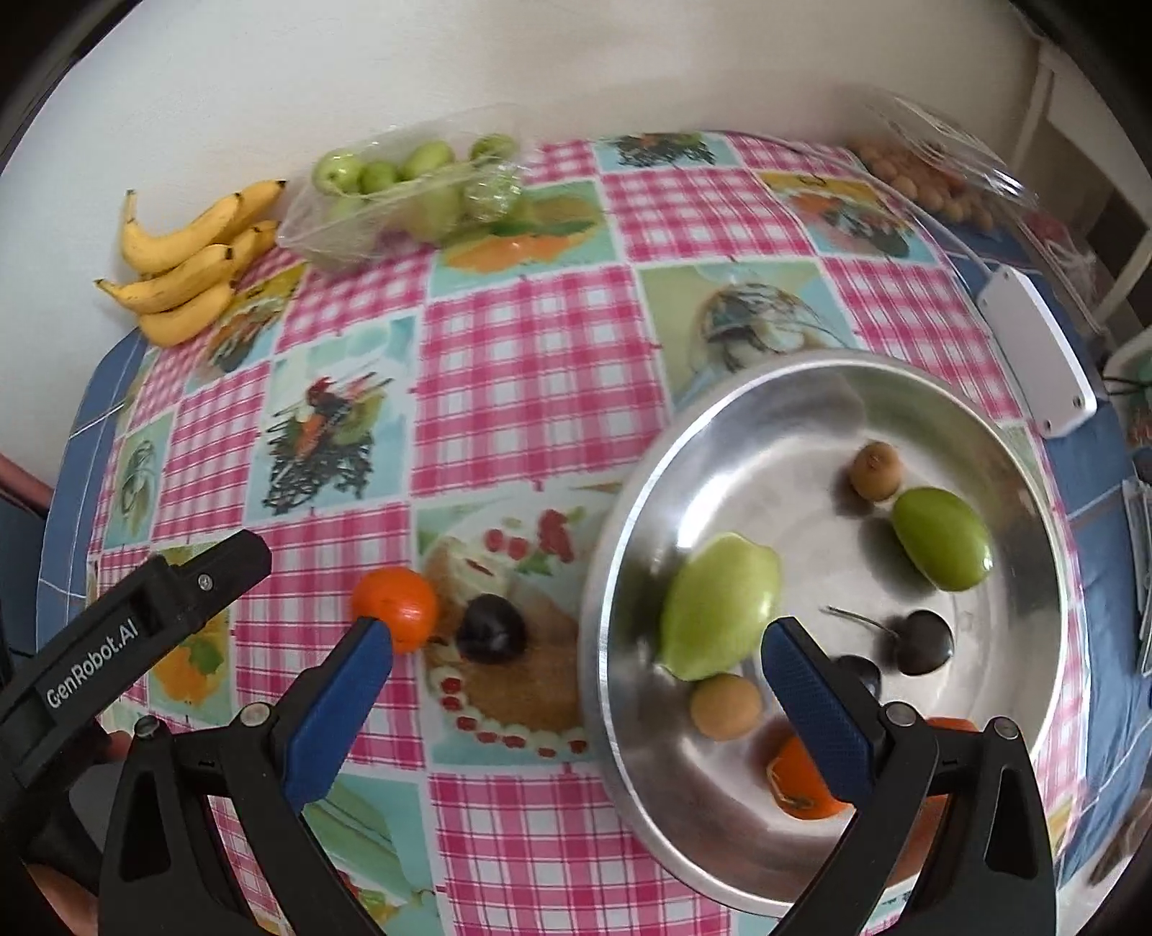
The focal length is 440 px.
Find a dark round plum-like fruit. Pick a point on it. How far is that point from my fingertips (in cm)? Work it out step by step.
Where the fingertips would meet: pixel (577, 616), depth ≈ 12.9 cm
Dark round plum-like fruit: pixel (491, 626), depth ≈ 15.6 cm
Forward = object depth − fingertip depth = 15.6 − 12.9 = 2.7 cm
Right of the fingertips ≈ -3.2 cm
Down from the fingertips ≈ 1.2 cm
Total distance = √(forward² + right² + down²) = √(2.7² + (-3.2)² + 1.2²) = 4.4 cm
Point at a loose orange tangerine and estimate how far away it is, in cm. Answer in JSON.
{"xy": [395, 608], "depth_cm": 15.1}
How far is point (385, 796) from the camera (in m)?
0.153
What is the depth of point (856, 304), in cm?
20.6
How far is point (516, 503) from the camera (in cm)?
19.1
